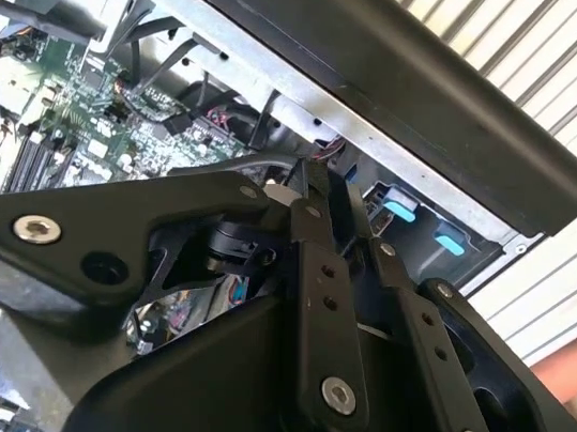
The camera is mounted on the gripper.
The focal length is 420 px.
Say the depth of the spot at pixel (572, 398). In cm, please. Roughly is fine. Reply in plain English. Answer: 61 cm from the camera.
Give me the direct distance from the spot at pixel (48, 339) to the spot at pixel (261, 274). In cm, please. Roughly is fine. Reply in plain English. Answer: Estimated: 5 cm.
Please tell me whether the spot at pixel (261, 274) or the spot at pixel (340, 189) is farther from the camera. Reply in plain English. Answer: The spot at pixel (340, 189) is farther.
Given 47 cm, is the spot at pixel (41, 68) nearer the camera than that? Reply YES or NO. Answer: YES.
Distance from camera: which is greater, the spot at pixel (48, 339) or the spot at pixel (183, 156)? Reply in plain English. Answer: The spot at pixel (183, 156) is farther.
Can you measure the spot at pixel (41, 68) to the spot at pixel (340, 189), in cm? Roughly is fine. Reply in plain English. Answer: Straight line: 28 cm.
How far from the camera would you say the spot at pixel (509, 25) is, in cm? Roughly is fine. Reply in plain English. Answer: Around 29 cm.
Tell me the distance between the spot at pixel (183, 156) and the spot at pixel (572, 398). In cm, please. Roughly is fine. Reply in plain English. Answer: Around 65 cm, point to point.
